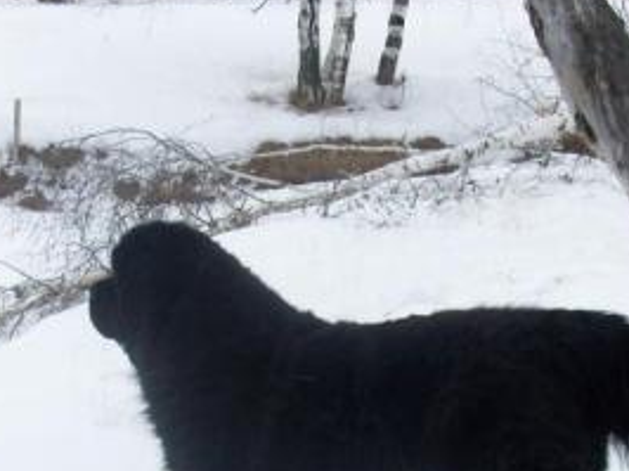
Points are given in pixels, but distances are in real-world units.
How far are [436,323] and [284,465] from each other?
2.38 feet

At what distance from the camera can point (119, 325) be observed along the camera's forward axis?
4.10 metres

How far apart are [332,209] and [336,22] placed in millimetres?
10574

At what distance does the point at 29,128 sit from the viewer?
19181 millimetres

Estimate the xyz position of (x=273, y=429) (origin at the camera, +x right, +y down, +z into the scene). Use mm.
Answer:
(-145, 680, 3757)

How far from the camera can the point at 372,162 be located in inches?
677

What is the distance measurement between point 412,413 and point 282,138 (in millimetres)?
16175

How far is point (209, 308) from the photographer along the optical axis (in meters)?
3.94

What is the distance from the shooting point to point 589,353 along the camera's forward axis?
3.45 meters

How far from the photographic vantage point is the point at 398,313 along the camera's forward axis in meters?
8.02

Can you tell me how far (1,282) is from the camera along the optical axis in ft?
39.3

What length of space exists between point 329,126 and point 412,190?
9.45 metres

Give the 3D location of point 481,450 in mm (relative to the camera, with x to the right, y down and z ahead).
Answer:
(530, 683, 3382)

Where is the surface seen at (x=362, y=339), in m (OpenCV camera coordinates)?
(0.17, 0.37, 3.78)

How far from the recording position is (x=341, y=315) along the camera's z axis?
812cm

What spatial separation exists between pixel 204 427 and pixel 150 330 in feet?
1.42

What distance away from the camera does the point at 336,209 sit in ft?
34.4

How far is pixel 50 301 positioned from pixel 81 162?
6.54 m
